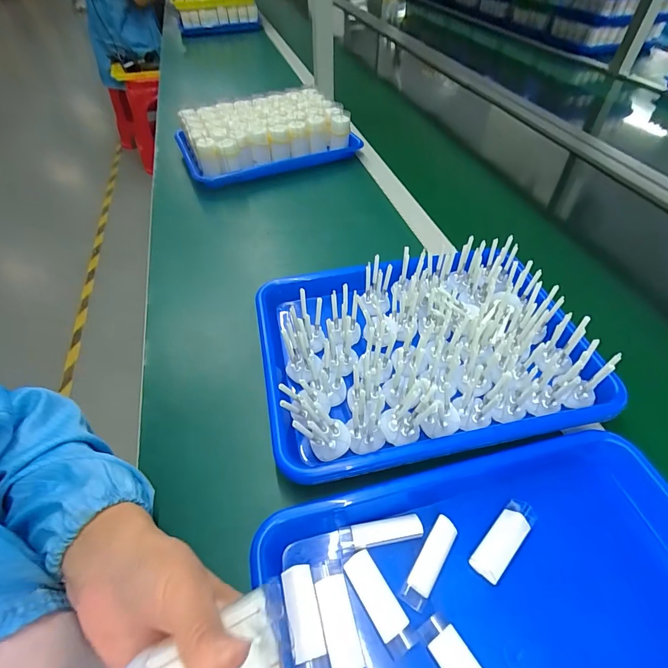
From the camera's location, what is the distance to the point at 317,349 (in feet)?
1.376

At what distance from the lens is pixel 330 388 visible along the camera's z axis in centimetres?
38.1

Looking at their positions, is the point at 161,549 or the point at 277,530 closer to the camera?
the point at 161,549

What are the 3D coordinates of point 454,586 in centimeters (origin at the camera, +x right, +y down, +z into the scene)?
(8.9, 18.8, 28.5)

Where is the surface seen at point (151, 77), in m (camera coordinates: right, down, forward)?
(-0.918, -1.288, 1.933)

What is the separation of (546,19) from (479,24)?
0.348 m

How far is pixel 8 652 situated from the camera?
189 mm

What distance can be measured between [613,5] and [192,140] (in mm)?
1397

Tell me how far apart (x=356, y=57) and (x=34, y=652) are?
2.695 meters

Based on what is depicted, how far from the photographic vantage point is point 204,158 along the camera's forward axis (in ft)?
2.364

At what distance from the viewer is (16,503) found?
10.69 inches

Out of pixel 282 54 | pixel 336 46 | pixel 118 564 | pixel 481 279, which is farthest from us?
pixel 336 46

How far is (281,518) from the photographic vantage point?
29.8 centimetres

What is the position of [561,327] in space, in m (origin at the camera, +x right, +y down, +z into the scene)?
(0.224, -0.007, 0.379)

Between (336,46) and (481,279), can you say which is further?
(336,46)

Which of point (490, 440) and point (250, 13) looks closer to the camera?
point (490, 440)

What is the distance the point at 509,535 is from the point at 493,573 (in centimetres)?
3.3

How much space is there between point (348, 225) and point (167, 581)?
533 millimetres

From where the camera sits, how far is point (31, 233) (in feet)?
5.015

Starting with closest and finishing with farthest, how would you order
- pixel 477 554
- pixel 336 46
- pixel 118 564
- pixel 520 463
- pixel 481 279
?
pixel 118 564, pixel 477 554, pixel 520 463, pixel 481 279, pixel 336 46

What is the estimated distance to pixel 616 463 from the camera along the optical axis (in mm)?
330

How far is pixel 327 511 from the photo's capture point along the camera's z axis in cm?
30.6

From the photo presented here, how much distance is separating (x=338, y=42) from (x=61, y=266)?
1.981m
